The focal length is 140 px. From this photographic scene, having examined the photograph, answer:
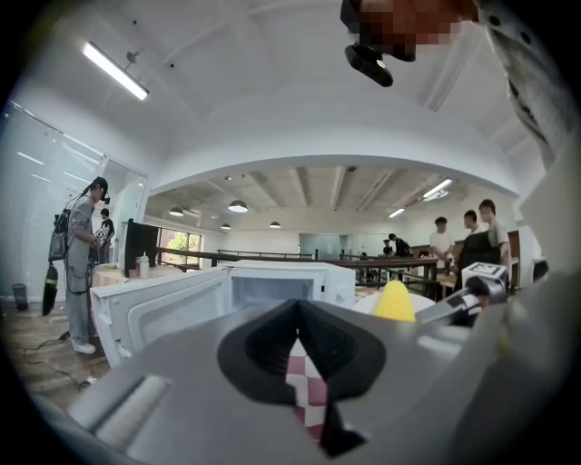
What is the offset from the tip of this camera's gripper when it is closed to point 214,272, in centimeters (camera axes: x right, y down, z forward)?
(-21.4, 5.4, 22.0)

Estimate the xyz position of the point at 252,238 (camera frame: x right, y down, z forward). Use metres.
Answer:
(-1.582, 0.224, 5.378)

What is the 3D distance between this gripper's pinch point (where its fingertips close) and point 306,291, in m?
0.489

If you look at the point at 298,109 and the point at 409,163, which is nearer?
the point at 409,163

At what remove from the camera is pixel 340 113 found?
142.9 cm

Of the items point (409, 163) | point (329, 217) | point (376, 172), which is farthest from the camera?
point (329, 217)

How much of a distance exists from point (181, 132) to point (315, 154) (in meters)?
2.916

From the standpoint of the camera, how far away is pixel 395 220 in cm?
460.1

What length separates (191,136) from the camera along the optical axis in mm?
1946

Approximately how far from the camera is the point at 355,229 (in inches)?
190.46

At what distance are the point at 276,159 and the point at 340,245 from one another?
13.448ft

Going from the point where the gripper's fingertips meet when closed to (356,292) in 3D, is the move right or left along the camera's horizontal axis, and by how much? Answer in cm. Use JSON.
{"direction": "right", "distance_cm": 50.4}

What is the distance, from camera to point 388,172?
3.249 metres

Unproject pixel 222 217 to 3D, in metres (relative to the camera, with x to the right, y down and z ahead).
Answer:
(-3.032, -0.672, 5.601)

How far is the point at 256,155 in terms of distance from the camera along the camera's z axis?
61.88 inches

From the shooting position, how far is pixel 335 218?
5016 millimetres

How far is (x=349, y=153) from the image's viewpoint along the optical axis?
4.440ft

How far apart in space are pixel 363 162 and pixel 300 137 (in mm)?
819

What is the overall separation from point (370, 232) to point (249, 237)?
15.551 feet

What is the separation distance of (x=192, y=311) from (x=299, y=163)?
1728 mm

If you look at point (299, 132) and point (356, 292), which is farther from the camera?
point (299, 132)

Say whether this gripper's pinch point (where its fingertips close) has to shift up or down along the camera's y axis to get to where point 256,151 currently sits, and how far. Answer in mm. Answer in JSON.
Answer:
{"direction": "up", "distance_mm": 1106}

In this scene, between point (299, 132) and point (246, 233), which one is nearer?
point (299, 132)

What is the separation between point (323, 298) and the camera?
0.449 metres

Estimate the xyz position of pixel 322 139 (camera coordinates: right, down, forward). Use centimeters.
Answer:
(36.4, -111.8, 143.2)

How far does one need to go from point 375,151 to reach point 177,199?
20.860 ft

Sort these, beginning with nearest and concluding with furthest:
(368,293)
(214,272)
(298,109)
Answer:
(214,272) < (368,293) < (298,109)
